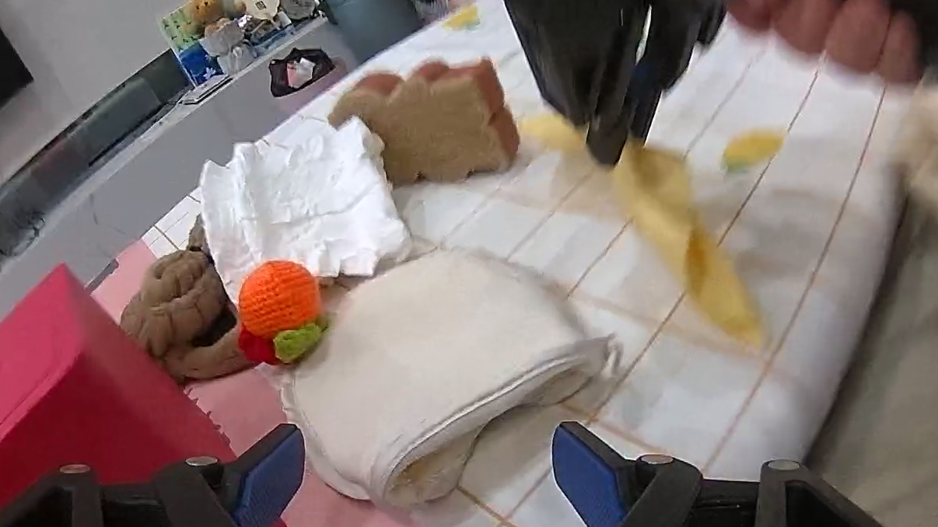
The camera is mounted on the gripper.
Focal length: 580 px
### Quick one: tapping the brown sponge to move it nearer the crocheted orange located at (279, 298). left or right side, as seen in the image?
right

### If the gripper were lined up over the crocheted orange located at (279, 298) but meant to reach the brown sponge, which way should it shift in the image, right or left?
right

